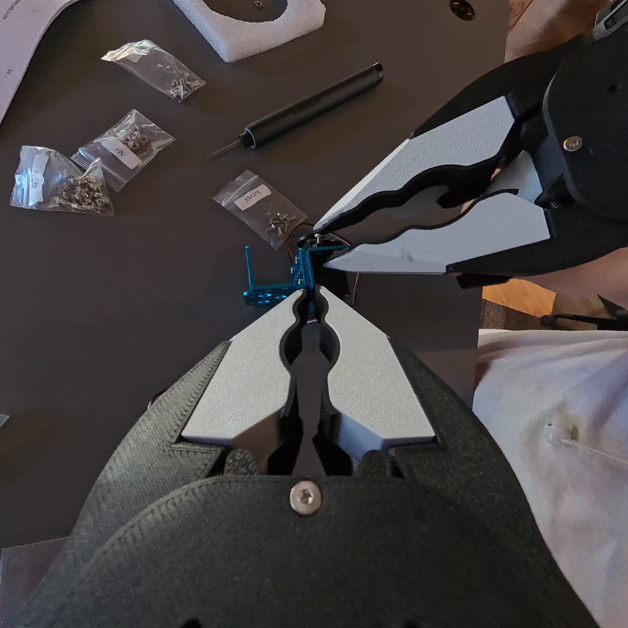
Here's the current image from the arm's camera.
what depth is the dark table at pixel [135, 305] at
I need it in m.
It's 0.18 meters away.
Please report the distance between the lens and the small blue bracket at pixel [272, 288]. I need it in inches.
I'd say 7 inches.
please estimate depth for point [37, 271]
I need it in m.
Roughly 0.17 meters from the viewpoint.
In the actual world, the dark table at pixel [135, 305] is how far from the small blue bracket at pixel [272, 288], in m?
It's about 0.10 meters.
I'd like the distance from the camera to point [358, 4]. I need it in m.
Maybe 0.28 meters.
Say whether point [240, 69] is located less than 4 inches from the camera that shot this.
no
